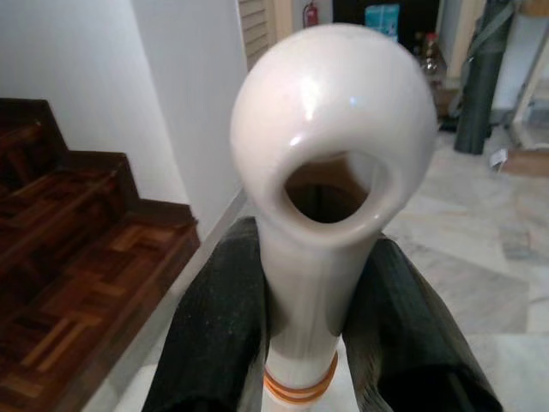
the point at [322, 361] distance to camera: 9.3 cm
lens-to-point at [379, 75] distance: 6.6 cm
which farther the point at [374, 267] vs the point at [132, 124]: the point at [132, 124]
far object the point at [289, 323] vs the point at [533, 384]: the point at [533, 384]
range to the point at [29, 260]: 81.5 cm
distance between the point at [533, 384] and the point at [374, 267]: 95.7 cm
